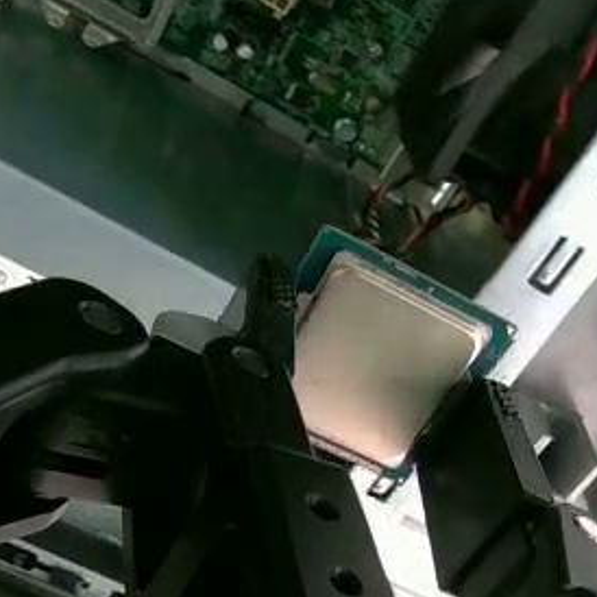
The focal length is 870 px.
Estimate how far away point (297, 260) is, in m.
0.22
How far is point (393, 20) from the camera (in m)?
0.29
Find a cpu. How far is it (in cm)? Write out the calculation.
Location: (384, 360)
Edges: (329, 443), (420, 275)
Span in pixels = sqrt((420 - 329)^2 + (443 - 275)^2) = 191 px
Real span: about 3.3 cm
Depth = focal length * real span / span in pixels = 870 * 3.3 / 191 = 15.0 cm
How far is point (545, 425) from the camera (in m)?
0.34
